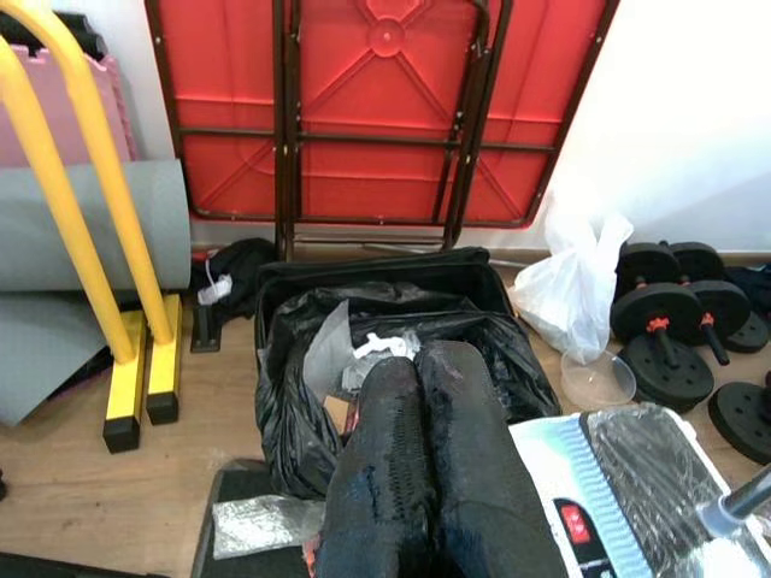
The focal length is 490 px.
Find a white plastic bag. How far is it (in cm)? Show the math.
Location: (563, 294)
Edge pixels: (551, 346), (583, 216)
Span in the image = √((583 - 551)² + (346 - 216)²) = 134 px
Real span ≈ 33.7 cm
Distance from the camera = focal length × real span / span in the image = 490 × 33.7 / 134 = 123.2 cm
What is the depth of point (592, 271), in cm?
117.5
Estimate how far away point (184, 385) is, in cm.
105.3
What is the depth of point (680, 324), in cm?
122.7
